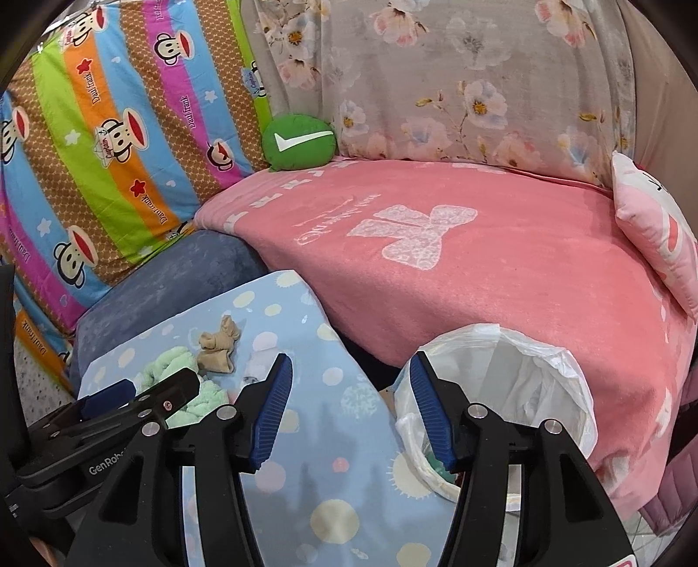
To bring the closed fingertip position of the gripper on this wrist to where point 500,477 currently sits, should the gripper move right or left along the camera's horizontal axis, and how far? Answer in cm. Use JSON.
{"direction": "right", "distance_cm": 3.7}

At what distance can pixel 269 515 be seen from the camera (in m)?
0.215

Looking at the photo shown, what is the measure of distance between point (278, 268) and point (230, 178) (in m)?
0.655

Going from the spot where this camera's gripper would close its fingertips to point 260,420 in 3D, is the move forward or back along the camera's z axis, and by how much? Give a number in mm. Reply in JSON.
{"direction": "back", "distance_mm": 50}

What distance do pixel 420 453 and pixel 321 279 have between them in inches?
16.27

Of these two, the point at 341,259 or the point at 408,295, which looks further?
the point at 341,259

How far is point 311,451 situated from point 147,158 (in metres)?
1.067

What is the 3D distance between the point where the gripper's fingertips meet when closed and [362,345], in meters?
0.475

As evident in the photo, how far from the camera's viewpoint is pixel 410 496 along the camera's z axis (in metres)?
0.218

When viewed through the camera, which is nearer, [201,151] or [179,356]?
[179,356]

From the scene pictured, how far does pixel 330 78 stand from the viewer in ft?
2.896

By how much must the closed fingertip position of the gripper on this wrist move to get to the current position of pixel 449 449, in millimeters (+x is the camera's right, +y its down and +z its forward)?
(29, 11, -61)

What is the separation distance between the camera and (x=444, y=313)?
0.400 m

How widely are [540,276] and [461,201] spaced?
0.320 m

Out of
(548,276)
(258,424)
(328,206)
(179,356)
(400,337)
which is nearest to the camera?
(258,424)

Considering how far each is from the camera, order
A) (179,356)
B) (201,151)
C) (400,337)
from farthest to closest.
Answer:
(201,151) > (400,337) > (179,356)

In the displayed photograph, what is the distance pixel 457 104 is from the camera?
0.695m

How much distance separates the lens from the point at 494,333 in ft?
1.086

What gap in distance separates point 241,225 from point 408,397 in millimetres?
717

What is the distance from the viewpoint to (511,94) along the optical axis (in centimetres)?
55.0

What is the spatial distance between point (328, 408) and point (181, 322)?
39.8 centimetres

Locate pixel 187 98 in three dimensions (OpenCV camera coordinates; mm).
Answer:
(-642, -766, 709)

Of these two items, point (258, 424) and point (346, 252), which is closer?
point (258, 424)

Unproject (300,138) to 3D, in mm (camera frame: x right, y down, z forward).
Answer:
(-234, -715, 1095)

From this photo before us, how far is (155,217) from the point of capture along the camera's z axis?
0.823 m

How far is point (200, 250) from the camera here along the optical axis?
0.828m

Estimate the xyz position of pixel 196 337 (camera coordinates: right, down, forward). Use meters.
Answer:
(-0.300, 0.087, 0.462)
